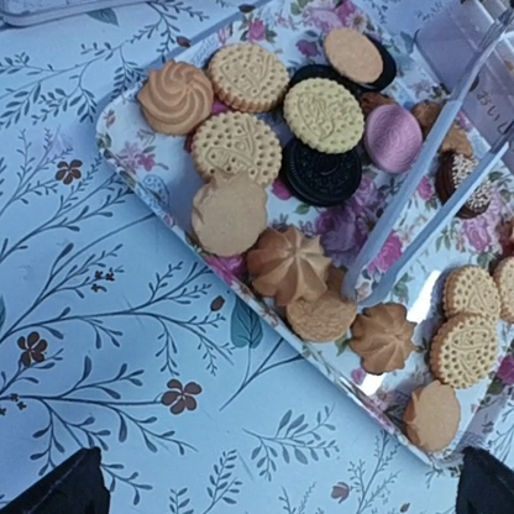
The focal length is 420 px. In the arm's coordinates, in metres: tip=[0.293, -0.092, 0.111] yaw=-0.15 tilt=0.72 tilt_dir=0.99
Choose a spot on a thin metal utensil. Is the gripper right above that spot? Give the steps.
Thin metal utensil: at (376, 240)
Going straight down, the gripper lands at: (204, 412)
Offset right in the image ≈ 0.077 m
Offset up in the image ≈ 0.085 m
Image right, in the arm's axes = (cos(yaw), sin(yaw)) = (cos(-0.15), sin(-0.15)) = (0.989, -0.149)
Image up, in the arm's axes = (-sin(yaw), cos(yaw)) = (0.149, 0.989)
Move = offset right × image right + offset up × image up = 0.077 × (0.989, -0.149) + 0.085 × (0.149, 0.989) = (0.089, 0.073) m
Target = tip + move = (0.293, -0.092) + (0.089, 0.073) = (0.382, -0.019) m
Distance to move = √(0.089² + 0.073²) = 0.115 m
Lined up (within 0.02 m)? 0.115 ≥ 0.02, so no
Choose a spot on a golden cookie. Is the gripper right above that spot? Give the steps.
Golden cookie: at (324, 115)
Going straight down, the gripper lands at: (204, 412)
Offset right in the image ≈ 0.055 m
Offset up in the image ≈ 0.157 m
Image right, in the arm's axes = (cos(yaw), sin(yaw)) = (cos(-0.15), sin(-0.15)) = (0.989, -0.149)
Image up, in the arm's axes = (-sin(yaw), cos(yaw)) = (0.149, 0.989)
Move = offset right × image right + offset up × image up = 0.055 × (0.989, -0.149) + 0.157 × (0.149, 0.989) = (0.078, 0.147) m
Target = tip + move = (0.293, -0.092) + (0.078, 0.147) = (0.371, 0.055) m
Distance to move = √(0.078² + 0.147²) = 0.166 m
Lined up (within 0.02 m)? 0.166 ≥ 0.02, so no
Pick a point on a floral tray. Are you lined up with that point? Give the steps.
Floral tray: at (290, 22)
Going straight down, the gripper lands at: (204, 412)
Offset right in the image ≈ 0.046 m
Offset up in the image ≈ 0.246 m
Image right, in the arm's axes = (cos(yaw), sin(yaw)) = (cos(-0.15), sin(-0.15)) = (0.989, -0.149)
Image up, in the arm's axes = (-sin(yaw), cos(yaw)) = (0.149, 0.989)
Move = offset right × image right + offset up × image up = 0.046 × (0.989, -0.149) + 0.246 × (0.149, 0.989) = (0.082, 0.236) m
Target = tip + move = (0.293, -0.092) + (0.082, 0.236) = (0.375, 0.144) m
Distance to move = √(0.082² + 0.236²) = 0.250 m
Lined up (within 0.02 m)? 0.250 ≥ 0.02, so no
